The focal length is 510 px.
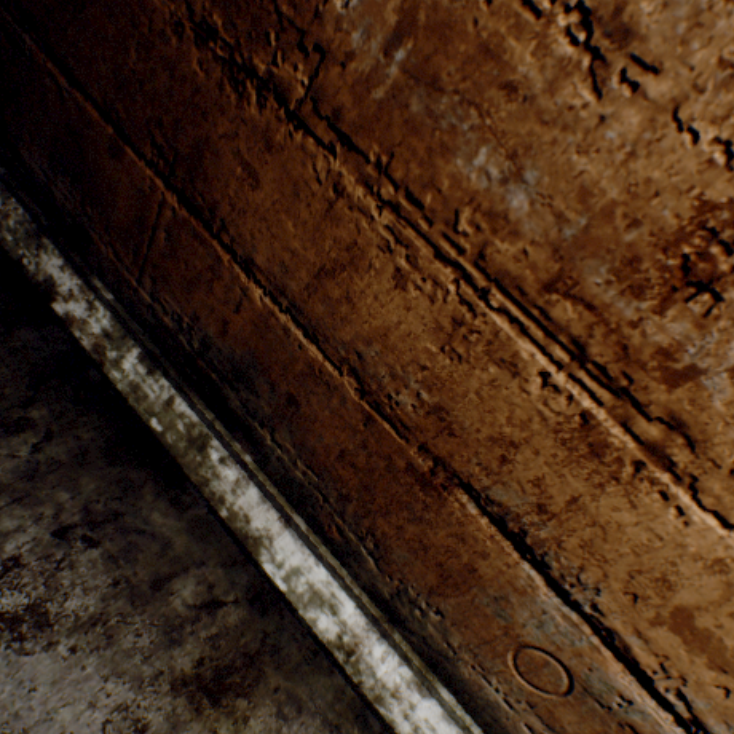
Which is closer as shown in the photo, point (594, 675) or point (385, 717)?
point (594, 675)

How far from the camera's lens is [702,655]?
2.75 feet

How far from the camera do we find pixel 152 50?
1.03 meters

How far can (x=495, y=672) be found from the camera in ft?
3.62

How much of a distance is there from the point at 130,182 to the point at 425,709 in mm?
1451

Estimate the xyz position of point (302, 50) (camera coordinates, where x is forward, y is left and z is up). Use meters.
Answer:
(0.85, 0.11, 0.52)

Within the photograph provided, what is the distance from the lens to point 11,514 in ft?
3.61

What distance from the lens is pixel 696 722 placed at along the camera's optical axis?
885mm

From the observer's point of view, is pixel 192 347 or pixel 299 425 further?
pixel 192 347

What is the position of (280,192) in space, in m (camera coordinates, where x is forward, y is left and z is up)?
(0.98, 0.17, 0.33)

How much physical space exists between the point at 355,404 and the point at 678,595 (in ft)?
2.05

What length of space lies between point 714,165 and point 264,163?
0.71 m

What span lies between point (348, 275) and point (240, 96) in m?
0.39

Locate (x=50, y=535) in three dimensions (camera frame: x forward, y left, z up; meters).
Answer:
(1.12, 0.73, -0.39)

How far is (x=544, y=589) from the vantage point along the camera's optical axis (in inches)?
37.8

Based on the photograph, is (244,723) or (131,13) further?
(244,723)

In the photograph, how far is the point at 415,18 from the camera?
2.43 ft

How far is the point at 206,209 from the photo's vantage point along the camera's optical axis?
1.10m

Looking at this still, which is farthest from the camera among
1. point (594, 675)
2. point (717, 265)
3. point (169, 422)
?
point (169, 422)

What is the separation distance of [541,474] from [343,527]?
1.71ft

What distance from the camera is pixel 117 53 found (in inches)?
42.7

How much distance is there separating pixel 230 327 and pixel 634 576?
0.93 m

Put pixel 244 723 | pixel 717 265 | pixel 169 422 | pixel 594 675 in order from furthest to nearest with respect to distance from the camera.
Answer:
pixel 169 422 → pixel 244 723 → pixel 594 675 → pixel 717 265
